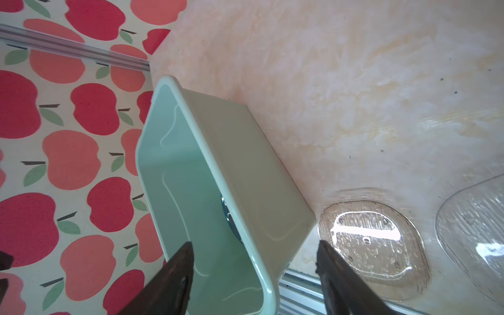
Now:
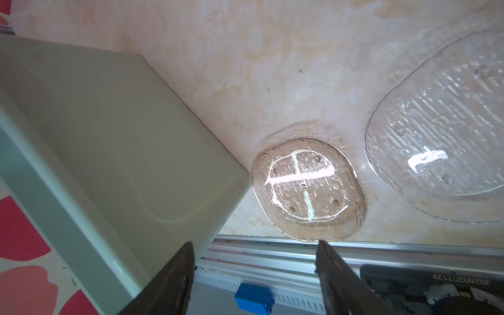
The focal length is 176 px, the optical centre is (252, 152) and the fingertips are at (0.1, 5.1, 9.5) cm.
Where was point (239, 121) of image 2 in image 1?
[317, 172]
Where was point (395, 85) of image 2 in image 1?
[469, 185]
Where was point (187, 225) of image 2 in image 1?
[278, 245]
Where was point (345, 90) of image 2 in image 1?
[420, 175]
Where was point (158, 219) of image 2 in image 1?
[268, 235]
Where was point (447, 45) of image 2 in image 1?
out of view
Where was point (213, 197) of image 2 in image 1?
[295, 229]
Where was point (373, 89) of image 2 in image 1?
[446, 181]
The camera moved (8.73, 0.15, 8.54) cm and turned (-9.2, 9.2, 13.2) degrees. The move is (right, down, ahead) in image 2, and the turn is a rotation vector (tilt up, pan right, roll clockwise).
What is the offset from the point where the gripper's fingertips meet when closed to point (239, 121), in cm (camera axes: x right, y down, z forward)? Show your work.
Match in image 1: (317, 172)
Lens distortion: small
Corrected for the turn = (317, 172) rotated by (9.2, -9.2, -13.2) degrees = (286, 132)
Shift in x = 286 - 239 = 47 px
Pixels from centre = 286 - 252 = 34 px
Depth = (focal length · move right - pixels from centre · move ahead) / shift = (176 · 8.73 - 34 · 8.54) / 47 = (1536.48 - 290.36) / 47 = 1246.12 / 47 = 26.5 cm
Right of the camera ≈ -2.0 cm
Down from the camera ≈ -4.4 cm
Offset = (right, down, depth) - fingertips = (-2.0, -4.4, 26.5) - (0.1, 5.1, 9.5) = (-2.1, -9.5, 17.0) cm
Would the fingertips close on that exact spot? no
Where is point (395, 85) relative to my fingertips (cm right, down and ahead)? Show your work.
Match in image 1: (469, 185)
Lens distortion: small, but non-square pixels can throw off triangulation
Depth ≈ 17.0 cm
Right of the camera ≈ 13.8 cm
Down from the camera ≈ -6.0 cm
Offset = (right, down, depth) - fingertips = (13.8, -6.0, 17.0) - (0.1, 5.1, 9.5) = (13.7, -11.1, 7.5) cm
Would the fingertips close on that exact spot? no
